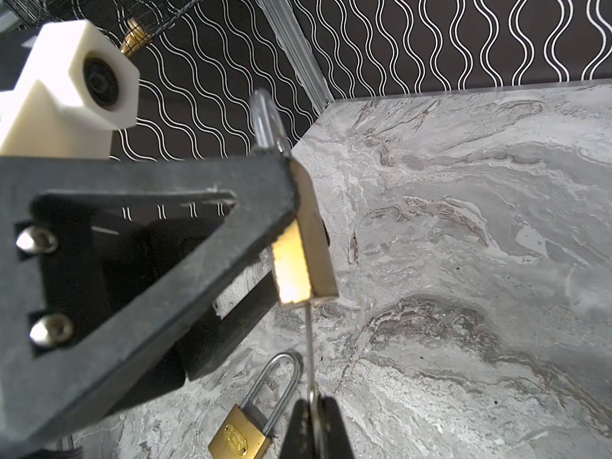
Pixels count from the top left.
How far away does the spot at pixel <291, 200> sit from the point where this was shot? Answer in a sentence.
The distance from the camera to the spot at pixel <291, 200> is 8.0 cm.
Which of these two is further from the camera: the spot at pixel <606, 143>, the spot at pixel <362, 29>? Answer in a sentence.
Seen from the camera, of the spot at pixel <606, 143> and the spot at pixel <362, 29> the further one is the spot at pixel <362, 29>.
Need depth of the spot at pixel <35, 133> from the camera. Tell me briefly.
The spot at pixel <35, 133> sits 12.0 cm from the camera.
Tell me if the spot at pixel <285, 282> is nearer to the camera than 4 cm.
Nope
I need the actual distance from the spot at pixel <582, 78> to the spot at pixel <285, 282>, not the on-screen one. Answer in a sentence.
The actual distance between the spot at pixel <582, 78> and the spot at pixel <285, 282> is close to 52.4 cm.
What is the depth value of the spot at pixel <344, 398>? Answer in a sentence.
The camera sees the spot at pixel <344, 398> at a depth of 29.4 cm.
I want to know how far the spot at pixel <582, 78> is from the camera. Answer in a sentence.
Seen from the camera, the spot at pixel <582, 78> lies at a depth of 40.6 cm.
